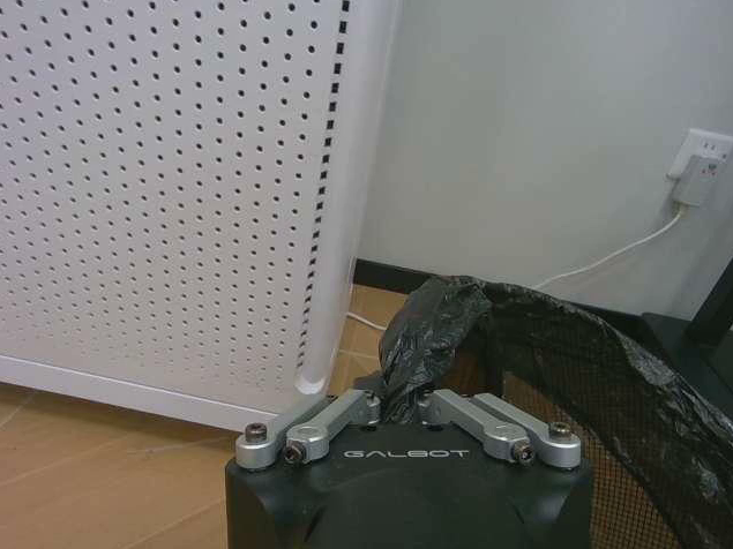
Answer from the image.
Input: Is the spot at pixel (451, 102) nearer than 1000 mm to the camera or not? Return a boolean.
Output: true
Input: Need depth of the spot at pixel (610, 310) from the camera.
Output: roughly 956 mm
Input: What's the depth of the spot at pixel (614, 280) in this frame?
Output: roughly 925 mm
